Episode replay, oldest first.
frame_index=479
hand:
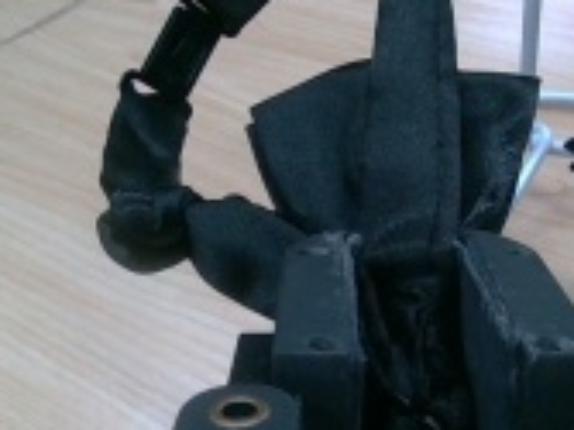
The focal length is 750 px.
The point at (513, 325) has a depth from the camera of 78mm.
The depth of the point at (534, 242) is 270mm.
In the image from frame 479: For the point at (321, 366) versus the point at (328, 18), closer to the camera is the point at (321, 366).
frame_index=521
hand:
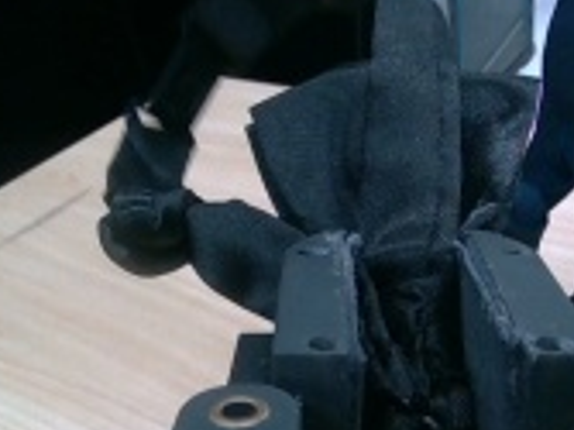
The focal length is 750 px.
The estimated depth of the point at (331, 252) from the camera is 97mm.
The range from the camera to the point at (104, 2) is 1390mm.
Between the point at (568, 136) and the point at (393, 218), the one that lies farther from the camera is the point at (568, 136).
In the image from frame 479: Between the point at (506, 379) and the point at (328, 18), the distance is 374mm.
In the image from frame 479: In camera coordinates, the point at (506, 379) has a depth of 75mm.
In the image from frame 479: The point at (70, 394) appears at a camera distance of 255mm.
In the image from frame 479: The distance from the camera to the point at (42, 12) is 501mm.
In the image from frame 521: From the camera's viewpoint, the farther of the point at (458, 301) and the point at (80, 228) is the point at (80, 228).
